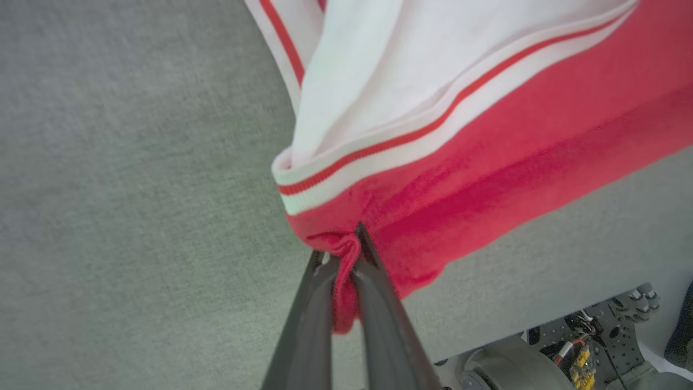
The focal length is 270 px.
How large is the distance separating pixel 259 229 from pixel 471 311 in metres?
0.141

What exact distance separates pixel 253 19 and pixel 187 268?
0.121 meters

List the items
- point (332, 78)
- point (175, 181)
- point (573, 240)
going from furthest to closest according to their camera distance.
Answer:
point (573, 240) > point (175, 181) > point (332, 78)

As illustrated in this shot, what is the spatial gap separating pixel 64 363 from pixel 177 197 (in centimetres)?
11.7

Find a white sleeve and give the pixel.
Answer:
(379,65)

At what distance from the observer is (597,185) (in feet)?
0.497

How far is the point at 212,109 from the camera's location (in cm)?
11.5

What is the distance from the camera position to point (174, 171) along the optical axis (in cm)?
11.9

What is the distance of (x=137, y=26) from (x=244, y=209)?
8.9 cm

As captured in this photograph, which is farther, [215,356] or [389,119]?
[215,356]

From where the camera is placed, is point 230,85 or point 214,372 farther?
point 214,372

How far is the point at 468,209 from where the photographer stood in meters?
0.126

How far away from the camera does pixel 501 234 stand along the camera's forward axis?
0.149m

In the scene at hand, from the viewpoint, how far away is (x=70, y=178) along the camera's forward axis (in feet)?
0.377

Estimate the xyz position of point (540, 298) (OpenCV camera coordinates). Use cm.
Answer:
(13.0, 7.5, 17.3)

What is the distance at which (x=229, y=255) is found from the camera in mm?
132

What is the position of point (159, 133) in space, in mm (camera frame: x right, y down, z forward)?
(-82, -23, 115)

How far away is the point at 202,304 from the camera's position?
0.135 meters
